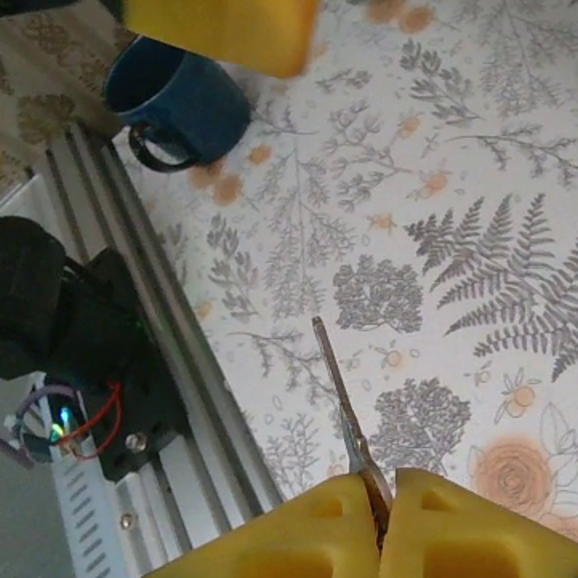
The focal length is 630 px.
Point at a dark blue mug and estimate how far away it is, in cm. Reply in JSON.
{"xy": [181, 104], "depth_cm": 47.4}
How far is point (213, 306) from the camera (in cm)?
46.1
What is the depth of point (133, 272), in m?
0.52
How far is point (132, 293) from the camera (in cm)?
50.3
